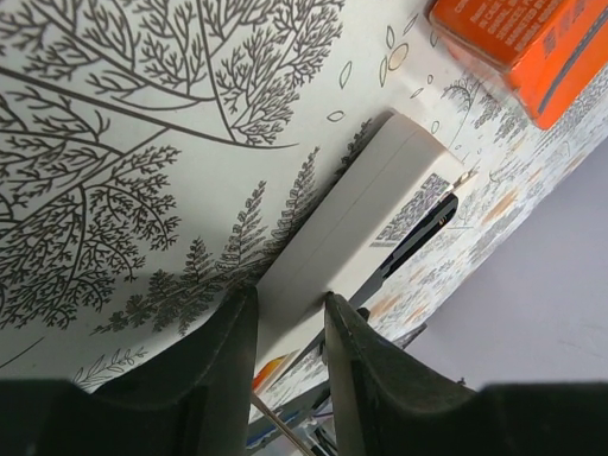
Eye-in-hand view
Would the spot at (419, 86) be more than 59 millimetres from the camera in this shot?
Yep.
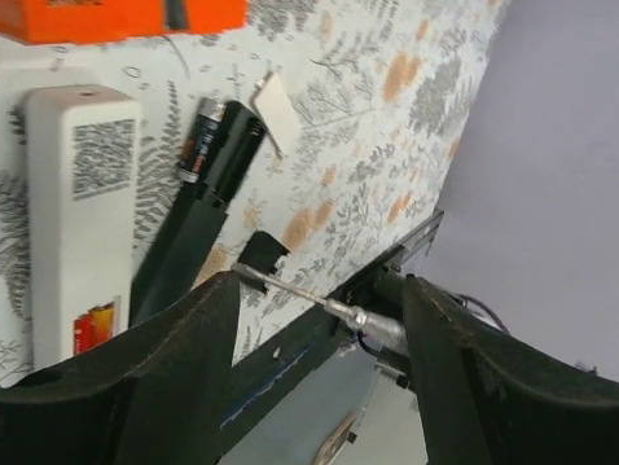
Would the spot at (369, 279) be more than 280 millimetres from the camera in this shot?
Yep.
